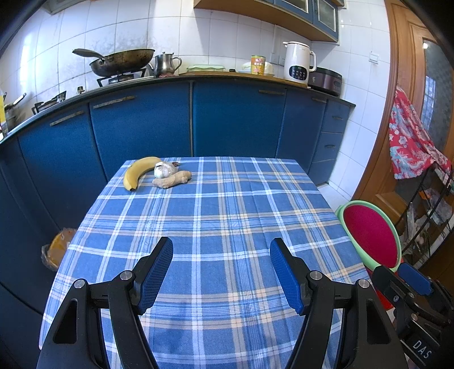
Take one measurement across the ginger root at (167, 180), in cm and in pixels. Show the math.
Actual size ≈ 9.4 cm
Opposite edges: (153, 185), (191, 174)
Size in the image = √((191 - 153)² + (185 - 174)²) = 40 px
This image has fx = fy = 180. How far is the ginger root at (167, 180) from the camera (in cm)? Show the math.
Distance from the camera = focal length × actual size / size in the image = 180 × 9.4 / 40 = 42.3 cm
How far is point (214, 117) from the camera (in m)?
0.657
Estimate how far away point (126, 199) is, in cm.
34.9
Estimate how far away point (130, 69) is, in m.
0.551
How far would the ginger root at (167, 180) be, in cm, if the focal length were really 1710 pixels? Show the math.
Distance from the camera = focal length × actual size / size in the image = 1710 × 9.4 / 40 = 401.9 cm
